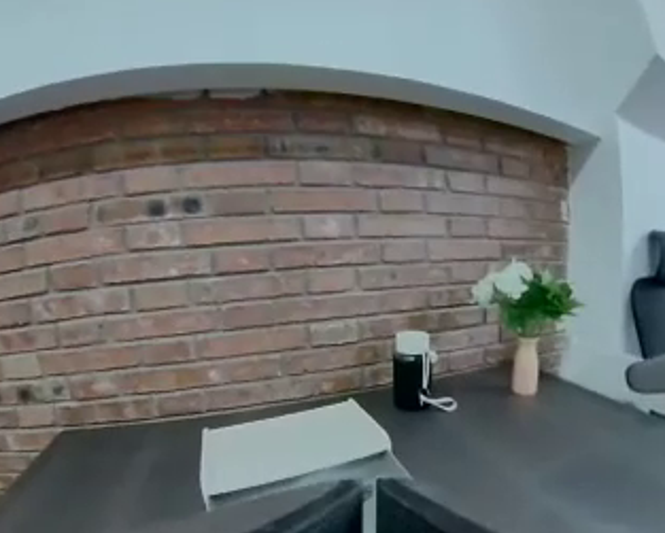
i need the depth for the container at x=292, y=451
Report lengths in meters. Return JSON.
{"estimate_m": 0.381}

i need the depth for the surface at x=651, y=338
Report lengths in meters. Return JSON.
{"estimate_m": 0.602}

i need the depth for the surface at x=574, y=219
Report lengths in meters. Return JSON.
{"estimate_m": 0.851}

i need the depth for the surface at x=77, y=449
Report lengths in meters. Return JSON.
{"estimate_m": 0.483}

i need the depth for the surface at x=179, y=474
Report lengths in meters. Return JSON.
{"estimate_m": 0.427}

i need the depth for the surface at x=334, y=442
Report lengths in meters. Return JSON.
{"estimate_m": 0.394}

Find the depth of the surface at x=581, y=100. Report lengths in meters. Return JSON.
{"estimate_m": 0.703}

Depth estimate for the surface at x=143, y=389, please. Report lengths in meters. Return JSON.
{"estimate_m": 0.610}

